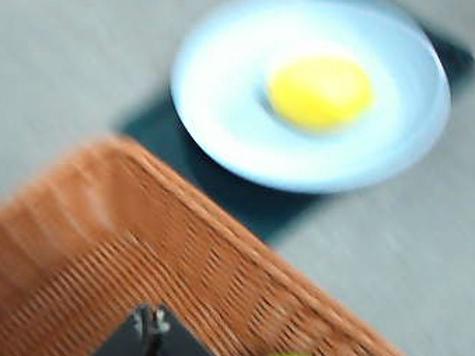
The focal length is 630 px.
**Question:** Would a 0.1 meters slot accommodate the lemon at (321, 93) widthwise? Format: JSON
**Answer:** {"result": true}

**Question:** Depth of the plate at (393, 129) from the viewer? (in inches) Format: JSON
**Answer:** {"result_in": 19.0}

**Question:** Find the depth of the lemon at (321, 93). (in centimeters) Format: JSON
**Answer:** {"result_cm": 46.0}

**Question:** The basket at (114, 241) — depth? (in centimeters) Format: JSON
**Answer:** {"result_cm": 45.9}

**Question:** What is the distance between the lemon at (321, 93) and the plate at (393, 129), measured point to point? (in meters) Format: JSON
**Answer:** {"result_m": 0.068}

